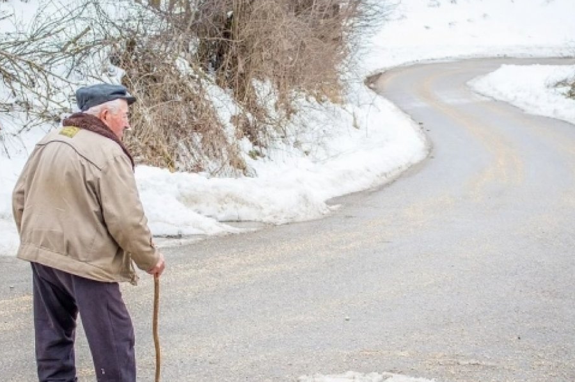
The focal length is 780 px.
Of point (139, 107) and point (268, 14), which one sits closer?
point (139, 107)

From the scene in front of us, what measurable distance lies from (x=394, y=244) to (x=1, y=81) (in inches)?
263

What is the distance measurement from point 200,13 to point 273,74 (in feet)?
6.74

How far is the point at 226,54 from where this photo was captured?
50.6ft

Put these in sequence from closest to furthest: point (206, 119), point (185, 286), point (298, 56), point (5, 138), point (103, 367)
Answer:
point (103, 367) → point (185, 286) → point (5, 138) → point (206, 119) → point (298, 56)

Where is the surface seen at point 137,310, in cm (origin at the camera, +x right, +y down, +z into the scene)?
(-126, 101, 651)

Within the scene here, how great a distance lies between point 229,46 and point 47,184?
11.7 m

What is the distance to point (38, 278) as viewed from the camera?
4.24 m

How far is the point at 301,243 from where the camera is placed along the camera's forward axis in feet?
30.1

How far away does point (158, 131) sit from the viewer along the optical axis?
1242 cm

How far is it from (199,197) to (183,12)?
6.32m

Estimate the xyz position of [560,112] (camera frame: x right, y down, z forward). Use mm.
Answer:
(8808, -2537, 25275)

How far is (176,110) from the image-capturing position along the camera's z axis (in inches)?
517

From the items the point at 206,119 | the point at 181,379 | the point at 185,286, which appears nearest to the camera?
the point at 181,379

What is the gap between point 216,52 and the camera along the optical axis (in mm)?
15517

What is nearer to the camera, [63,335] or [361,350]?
[63,335]

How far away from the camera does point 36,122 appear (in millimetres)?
11650

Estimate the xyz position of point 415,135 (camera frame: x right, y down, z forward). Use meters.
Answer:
(3.20, -1.39, 19.56)

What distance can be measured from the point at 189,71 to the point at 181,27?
147 cm

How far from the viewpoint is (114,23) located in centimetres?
1338

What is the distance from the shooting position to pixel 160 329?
6.14m

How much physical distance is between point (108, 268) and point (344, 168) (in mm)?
9866

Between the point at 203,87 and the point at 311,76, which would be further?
the point at 311,76
